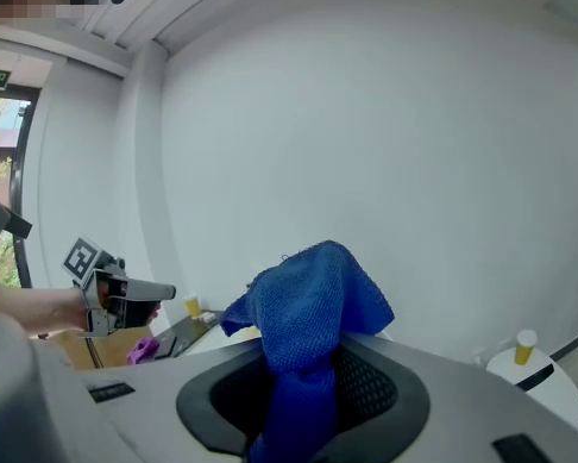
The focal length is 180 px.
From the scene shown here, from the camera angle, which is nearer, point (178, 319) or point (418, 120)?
point (418, 120)

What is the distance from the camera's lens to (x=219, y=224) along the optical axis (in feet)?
3.949

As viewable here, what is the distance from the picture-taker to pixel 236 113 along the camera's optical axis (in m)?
1.120

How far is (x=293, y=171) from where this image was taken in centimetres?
100.4

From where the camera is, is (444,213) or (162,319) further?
(162,319)

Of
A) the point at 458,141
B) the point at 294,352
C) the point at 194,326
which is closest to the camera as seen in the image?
the point at 294,352

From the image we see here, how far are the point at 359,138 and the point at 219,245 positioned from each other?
3.585ft

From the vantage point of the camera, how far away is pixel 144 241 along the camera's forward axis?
1.173 metres

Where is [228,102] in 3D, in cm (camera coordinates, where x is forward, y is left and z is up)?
(113.8, 44.1, 91.9)

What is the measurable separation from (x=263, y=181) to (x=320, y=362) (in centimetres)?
107.3

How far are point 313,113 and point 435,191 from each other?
79.4 cm

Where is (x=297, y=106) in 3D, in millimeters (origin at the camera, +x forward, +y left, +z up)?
(973, -41, 749)

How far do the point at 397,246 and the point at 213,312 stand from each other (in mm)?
1266

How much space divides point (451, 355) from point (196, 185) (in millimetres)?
2073

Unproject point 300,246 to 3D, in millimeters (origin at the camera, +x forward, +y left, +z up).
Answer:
(1011, -63, -87)

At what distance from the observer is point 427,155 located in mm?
752

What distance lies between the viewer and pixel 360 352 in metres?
0.070

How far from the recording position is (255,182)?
1090mm

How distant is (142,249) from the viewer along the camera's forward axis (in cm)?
118.6

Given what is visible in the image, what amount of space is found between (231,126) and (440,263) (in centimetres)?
152.6

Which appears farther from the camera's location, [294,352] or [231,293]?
[231,293]

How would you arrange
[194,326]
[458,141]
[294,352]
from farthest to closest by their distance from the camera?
1. [194,326]
2. [458,141]
3. [294,352]

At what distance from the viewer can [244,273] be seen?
45.11 inches
